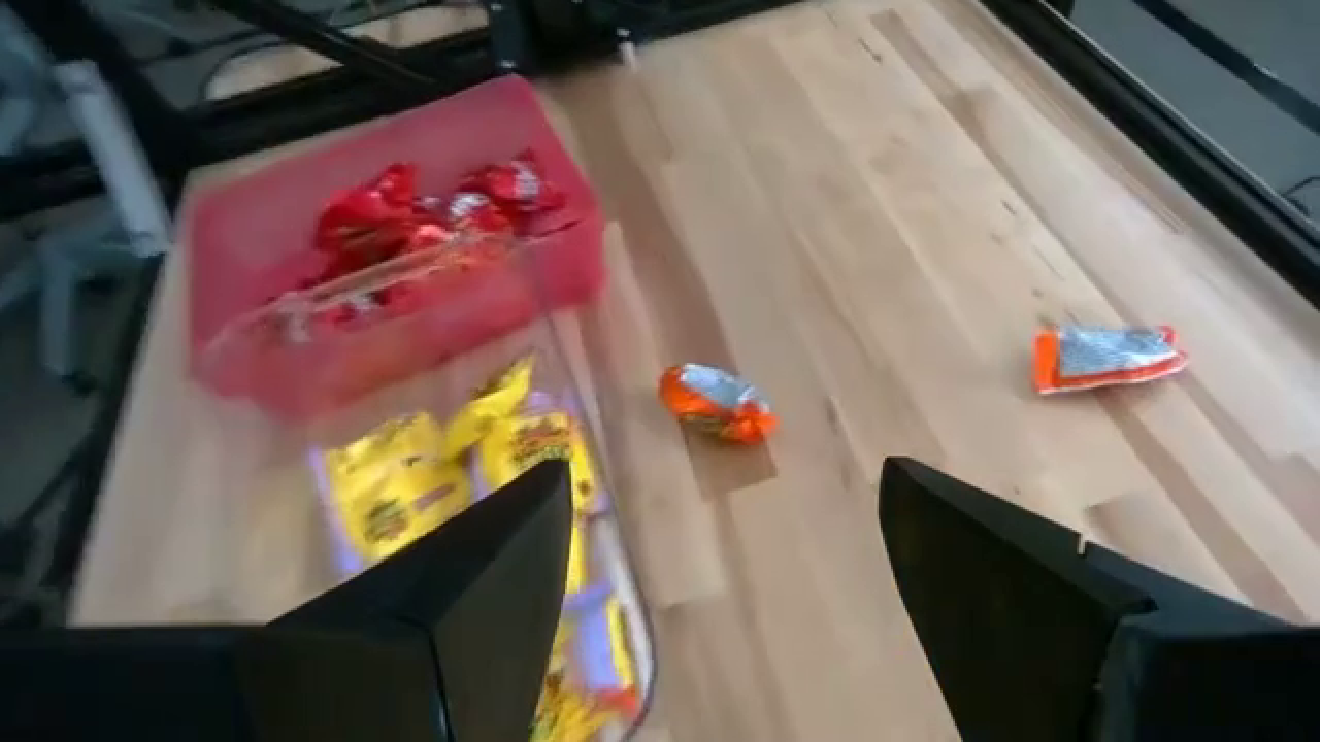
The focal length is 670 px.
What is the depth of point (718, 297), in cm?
43.8
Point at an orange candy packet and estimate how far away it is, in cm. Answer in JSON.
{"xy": [1087, 357], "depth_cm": 35.1}
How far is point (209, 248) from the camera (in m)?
0.459
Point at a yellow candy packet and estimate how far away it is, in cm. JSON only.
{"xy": [401, 487], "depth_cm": 37.1}
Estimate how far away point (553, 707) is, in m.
0.289
